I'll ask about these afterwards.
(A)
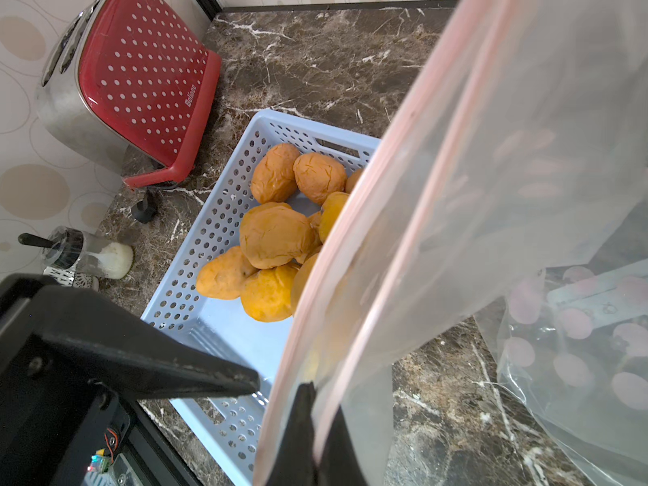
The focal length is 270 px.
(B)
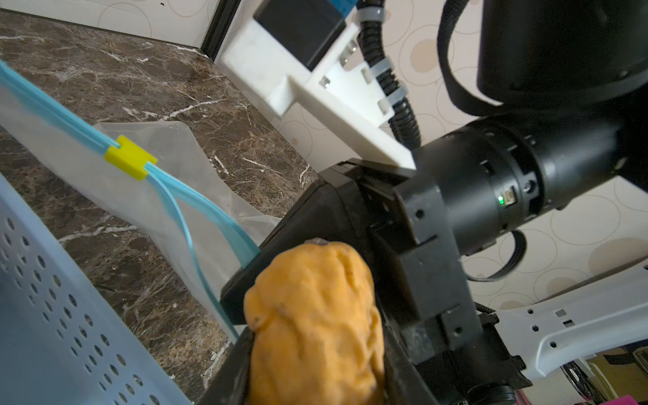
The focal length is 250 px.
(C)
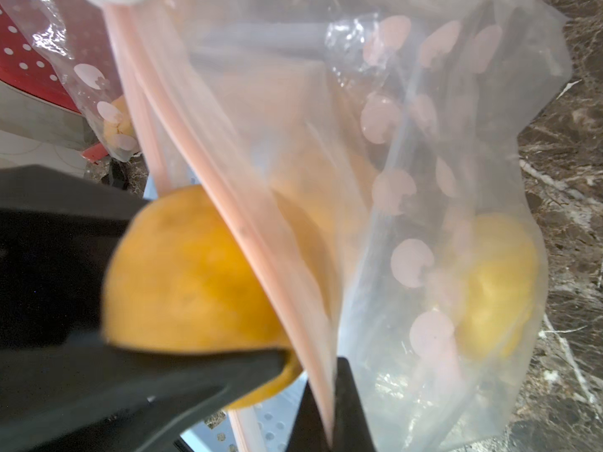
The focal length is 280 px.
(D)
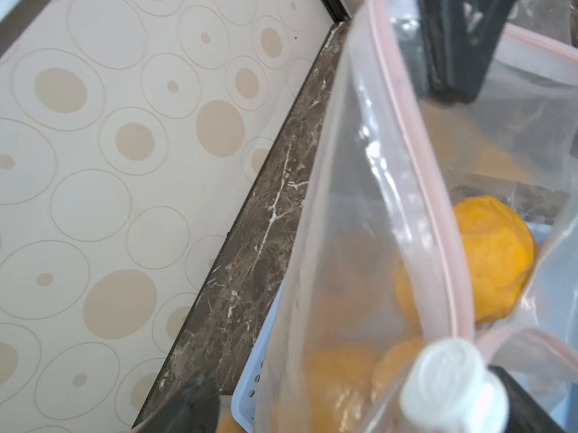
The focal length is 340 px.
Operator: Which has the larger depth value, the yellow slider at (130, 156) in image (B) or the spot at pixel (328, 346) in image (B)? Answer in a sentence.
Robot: I'd go with the yellow slider at (130, 156) in image (B).
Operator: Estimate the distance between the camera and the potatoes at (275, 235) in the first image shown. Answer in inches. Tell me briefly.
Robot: Maybe 11.2 inches.
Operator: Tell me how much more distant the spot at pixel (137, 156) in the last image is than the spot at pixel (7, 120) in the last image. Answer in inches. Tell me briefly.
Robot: By about 4.2 inches.
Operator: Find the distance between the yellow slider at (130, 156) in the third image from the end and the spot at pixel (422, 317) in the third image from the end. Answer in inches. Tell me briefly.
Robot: Roughly 5.0 inches in a straight line.
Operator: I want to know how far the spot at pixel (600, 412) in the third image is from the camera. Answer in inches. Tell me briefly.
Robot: Depth: 6.8 inches.
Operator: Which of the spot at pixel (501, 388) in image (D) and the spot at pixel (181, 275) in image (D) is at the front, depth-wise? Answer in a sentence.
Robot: The spot at pixel (501, 388) in image (D) is closer.
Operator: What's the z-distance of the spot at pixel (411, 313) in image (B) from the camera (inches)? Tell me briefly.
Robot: 3.9 inches, roughly.
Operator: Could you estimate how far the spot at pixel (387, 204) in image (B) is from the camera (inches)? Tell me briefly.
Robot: 3.9 inches or so.
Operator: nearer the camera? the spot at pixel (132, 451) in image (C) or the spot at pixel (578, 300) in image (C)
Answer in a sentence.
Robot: The spot at pixel (132, 451) in image (C) is closer.
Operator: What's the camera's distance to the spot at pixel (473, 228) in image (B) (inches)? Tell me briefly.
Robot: Approximately 4.5 inches.
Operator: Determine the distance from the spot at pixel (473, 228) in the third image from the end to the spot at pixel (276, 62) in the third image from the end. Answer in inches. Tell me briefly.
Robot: Best guess: 4.2 inches.
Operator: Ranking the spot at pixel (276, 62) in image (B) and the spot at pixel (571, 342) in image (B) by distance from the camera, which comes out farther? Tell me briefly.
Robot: The spot at pixel (571, 342) in image (B), by depth.
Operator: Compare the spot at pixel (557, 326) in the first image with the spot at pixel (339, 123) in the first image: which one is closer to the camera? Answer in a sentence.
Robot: The spot at pixel (557, 326) in the first image is nearer the lens.
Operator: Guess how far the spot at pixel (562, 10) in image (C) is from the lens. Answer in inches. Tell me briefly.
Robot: About 7.5 inches from the camera.
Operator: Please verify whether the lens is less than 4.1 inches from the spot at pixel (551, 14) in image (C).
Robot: no
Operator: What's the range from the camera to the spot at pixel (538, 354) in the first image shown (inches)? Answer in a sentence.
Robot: The spot at pixel (538, 354) in the first image shown sits about 10.3 inches away.
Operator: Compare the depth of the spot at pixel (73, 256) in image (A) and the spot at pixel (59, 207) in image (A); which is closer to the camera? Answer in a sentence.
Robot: The spot at pixel (73, 256) in image (A) is nearer.
